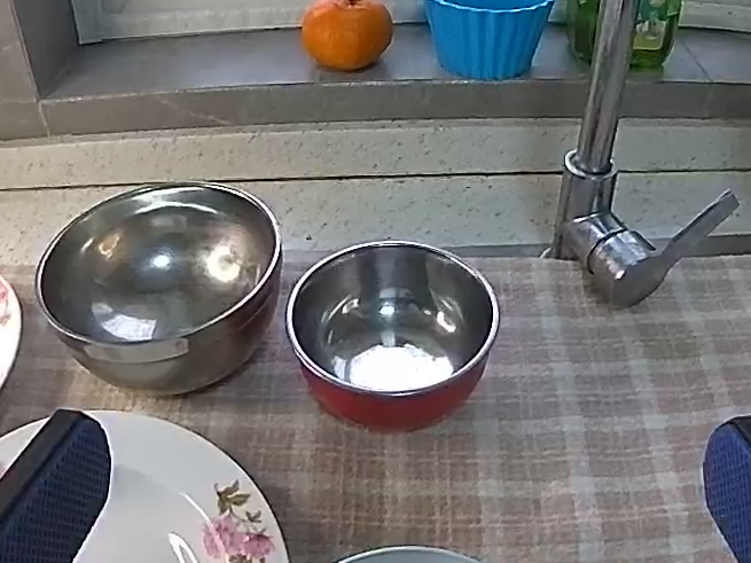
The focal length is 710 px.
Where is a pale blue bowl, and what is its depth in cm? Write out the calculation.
Position in the image: (486, 14)
Edge pixels: (428, 21), (546, 21)
Apparent size = 546 - 428 = 118 px
Physical size: about 9.3 cm
Depth = focal length * physical size / apparent size = 710 * 9.3 / 118 = 56.0 cm
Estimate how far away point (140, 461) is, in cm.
33.1
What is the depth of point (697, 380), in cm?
39.6
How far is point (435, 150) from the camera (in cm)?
59.8
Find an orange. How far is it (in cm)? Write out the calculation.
Position in the image: (345, 29)
Edge pixels: (300, 31), (391, 31)
Apparent size = 391 - 300 = 91 px
Physical size: about 7.5 cm
Depth = focal length * physical size / apparent size = 710 * 7.5 / 91 = 58.5 cm
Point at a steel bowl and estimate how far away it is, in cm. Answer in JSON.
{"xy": [161, 288], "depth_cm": 41.1}
